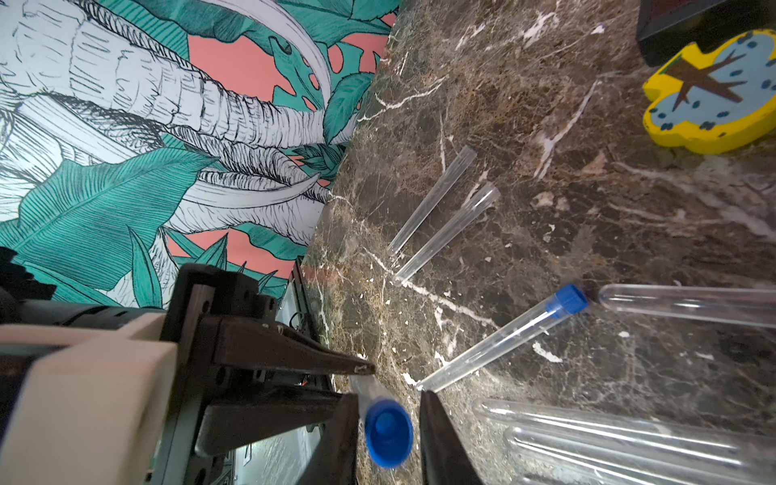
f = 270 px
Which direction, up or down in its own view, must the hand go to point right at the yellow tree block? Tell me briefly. The answer is up.
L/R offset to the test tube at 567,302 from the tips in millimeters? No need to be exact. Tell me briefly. For the test tube at 567,302: 108 millimetres right.
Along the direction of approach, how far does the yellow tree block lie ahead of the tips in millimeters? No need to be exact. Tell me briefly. 92 millimetres along the approach axis.
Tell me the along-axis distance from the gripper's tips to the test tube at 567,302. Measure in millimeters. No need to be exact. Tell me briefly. Approx. 71 millimetres.
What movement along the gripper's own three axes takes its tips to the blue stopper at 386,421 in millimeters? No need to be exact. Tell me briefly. Head 0 millimetres right, 9 millimetres down and 0 millimetres forward.
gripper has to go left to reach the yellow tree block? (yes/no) no
